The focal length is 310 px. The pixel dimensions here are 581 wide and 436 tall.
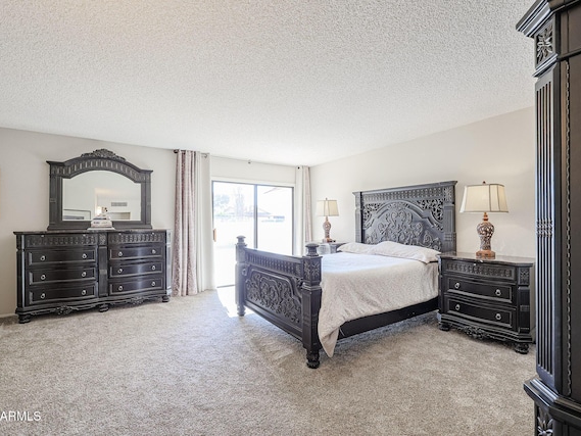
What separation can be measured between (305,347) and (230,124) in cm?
262

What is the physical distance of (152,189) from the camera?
194 inches

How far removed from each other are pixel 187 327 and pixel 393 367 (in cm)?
223

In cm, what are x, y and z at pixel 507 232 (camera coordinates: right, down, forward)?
(245, 16, 344)

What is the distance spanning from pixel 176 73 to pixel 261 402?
249cm

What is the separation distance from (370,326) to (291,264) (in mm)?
933

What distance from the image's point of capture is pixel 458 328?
3.21m

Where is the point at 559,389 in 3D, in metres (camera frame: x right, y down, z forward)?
(0.78, 0.50, 0.89)

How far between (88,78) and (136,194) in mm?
2483

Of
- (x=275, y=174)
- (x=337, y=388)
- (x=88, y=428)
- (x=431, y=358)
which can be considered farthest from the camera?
(x=275, y=174)

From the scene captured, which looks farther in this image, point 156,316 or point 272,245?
point 272,245

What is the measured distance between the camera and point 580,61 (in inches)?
33.2

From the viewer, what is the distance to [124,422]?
185 cm

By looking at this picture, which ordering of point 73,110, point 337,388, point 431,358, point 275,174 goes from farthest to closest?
point 275,174 → point 73,110 → point 431,358 → point 337,388

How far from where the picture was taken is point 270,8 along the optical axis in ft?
5.61

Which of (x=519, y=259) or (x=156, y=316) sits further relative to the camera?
(x=156, y=316)

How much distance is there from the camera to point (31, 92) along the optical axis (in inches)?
111

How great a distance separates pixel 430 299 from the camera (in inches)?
135

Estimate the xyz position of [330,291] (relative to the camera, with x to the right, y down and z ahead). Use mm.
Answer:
(341, 627, 2625)

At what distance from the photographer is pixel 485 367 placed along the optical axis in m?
2.48

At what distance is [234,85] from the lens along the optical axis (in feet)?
8.68

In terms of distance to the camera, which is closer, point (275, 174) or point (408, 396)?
point (408, 396)

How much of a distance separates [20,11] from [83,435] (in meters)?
2.40
